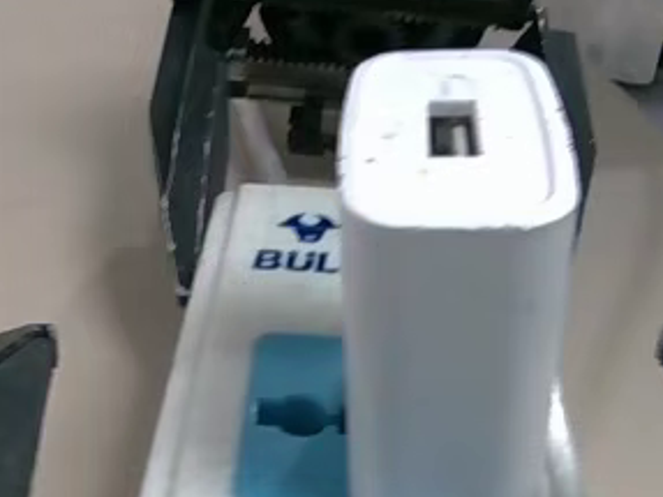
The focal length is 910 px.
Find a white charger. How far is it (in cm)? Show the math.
Location: (460, 174)
Endpoints: (345, 294), (567, 294)
Span in the image = 567 - 345 = 222 px
Real span: about 2.4 cm
Distance from the camera = focal length * real span / span in the image = 910 * 2.4 / 222 = 9.8 cm
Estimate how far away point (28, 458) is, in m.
0.10
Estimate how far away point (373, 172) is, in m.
0.10
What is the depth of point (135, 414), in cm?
17.9
